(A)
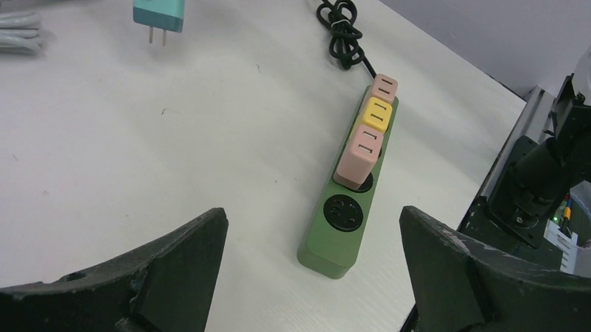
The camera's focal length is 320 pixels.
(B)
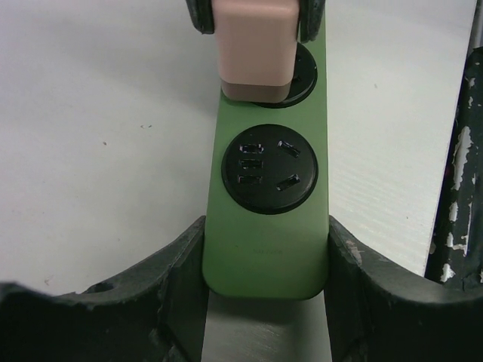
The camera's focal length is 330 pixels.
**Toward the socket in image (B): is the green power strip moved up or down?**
up

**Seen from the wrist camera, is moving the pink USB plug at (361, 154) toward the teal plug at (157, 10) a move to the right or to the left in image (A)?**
left

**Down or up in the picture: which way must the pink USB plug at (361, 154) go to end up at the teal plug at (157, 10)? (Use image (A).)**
up

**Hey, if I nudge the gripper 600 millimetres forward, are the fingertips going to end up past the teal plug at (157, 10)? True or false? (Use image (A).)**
true

